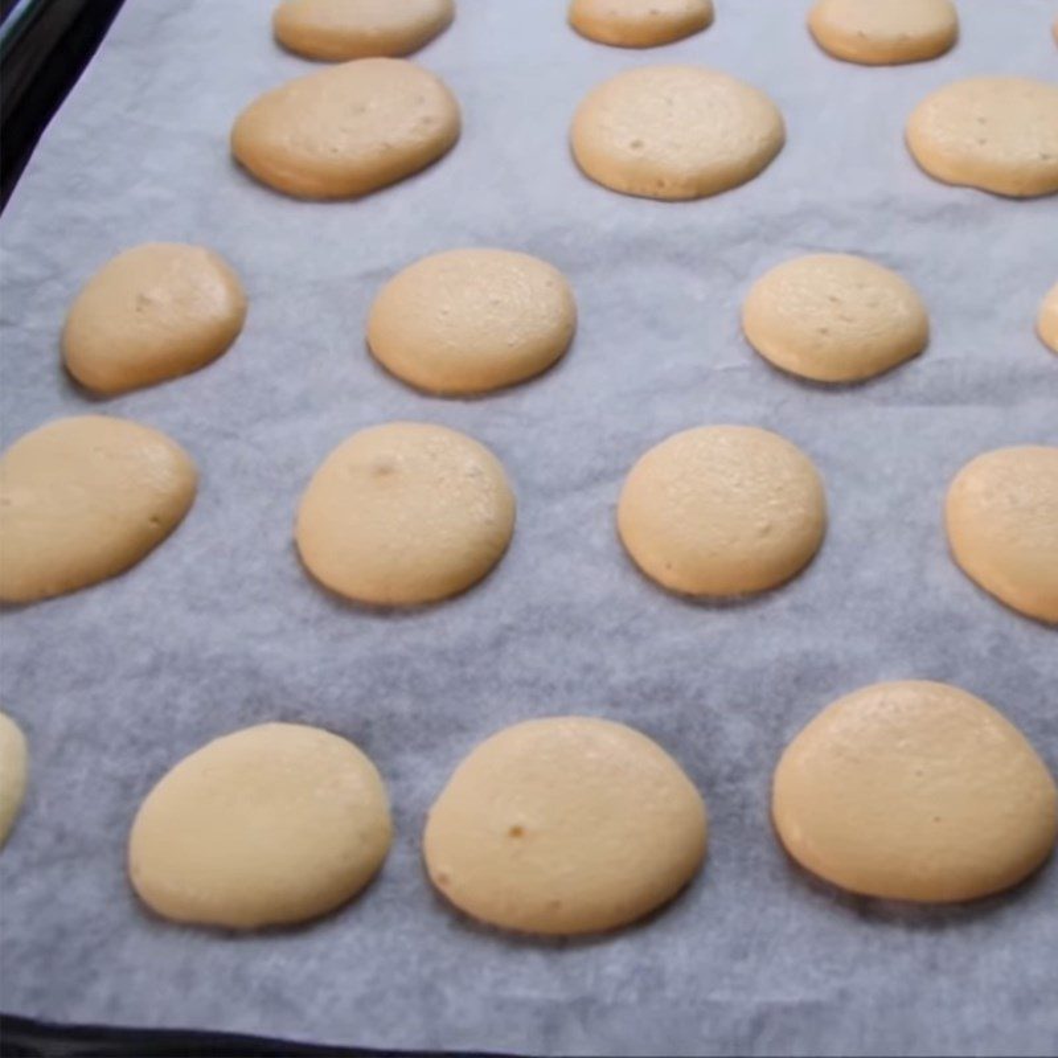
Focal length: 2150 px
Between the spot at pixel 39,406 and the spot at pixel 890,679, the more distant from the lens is the spot at pixel 39,406.
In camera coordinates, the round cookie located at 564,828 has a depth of 373 millimeters.
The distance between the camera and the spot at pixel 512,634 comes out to 412 millimeters.
